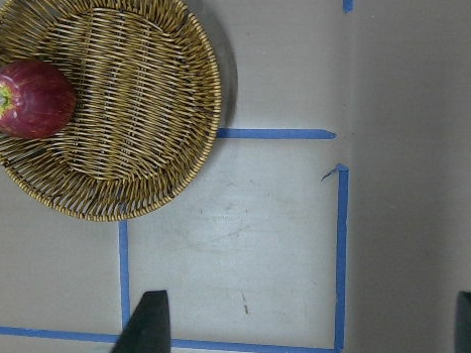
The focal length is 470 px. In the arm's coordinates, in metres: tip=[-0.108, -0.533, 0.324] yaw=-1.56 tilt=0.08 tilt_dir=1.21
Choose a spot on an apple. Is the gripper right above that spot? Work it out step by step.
Apple: pixel (24, 100)
Where the gripper would land: (312, 131)
Error right in the picture ≈ -0.258 m
Error up in the picture ≈ 0.041 m
Picture right, in the arm's axes = (cos(yaw), sin(yaw)) = (cos(-1.56), sin(-1.56)) = (0.011, -1.000)
Picture up, in the arm's axes = (-sin(yaw), cos(yaw)) = (1.000, 0.011)
Move = error right × picture right + error up × picture up = -0.258 × (0.011, -1.000) + 0.041 × (1.000, 0.011) = (0.038, 0.258) m
Target = tip + move = (-0.108, -0.533) + (0.038, 0.258) = (-0.070, -0.275) m
Distance to move = √(0.038² + 0.258²) = 0.261 m
Lined up (within 0.02 m)? 0.261 ≥ 0.02, so no
